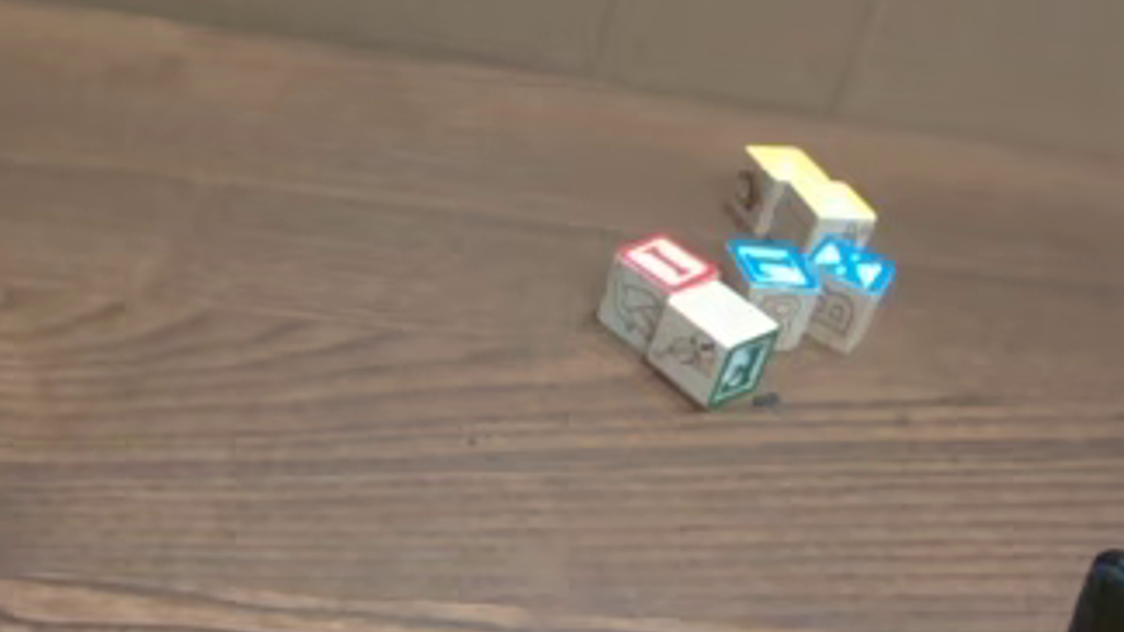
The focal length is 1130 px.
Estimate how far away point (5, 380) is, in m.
0.34
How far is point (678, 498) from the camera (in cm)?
35.5
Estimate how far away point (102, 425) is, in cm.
33.7
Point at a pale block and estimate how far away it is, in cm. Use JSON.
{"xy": [716, 335], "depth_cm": 38.6}
